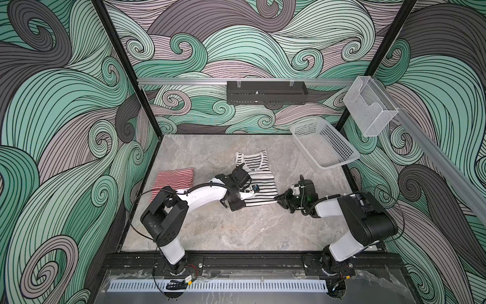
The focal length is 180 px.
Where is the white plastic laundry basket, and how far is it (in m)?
(323, 147), 1.157 m
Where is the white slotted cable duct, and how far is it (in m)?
(152, 286), 0.708 m
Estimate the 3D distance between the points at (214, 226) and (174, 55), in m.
0.824
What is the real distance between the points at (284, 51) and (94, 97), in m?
0.833
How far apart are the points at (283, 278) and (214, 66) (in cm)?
99.5
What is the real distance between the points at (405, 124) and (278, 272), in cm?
76.4
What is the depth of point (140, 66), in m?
0.927
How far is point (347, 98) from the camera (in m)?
0.997
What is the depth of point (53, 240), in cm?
56.3
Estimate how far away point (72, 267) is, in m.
0.620
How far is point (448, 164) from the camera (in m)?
0.579
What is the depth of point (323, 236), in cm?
82.4
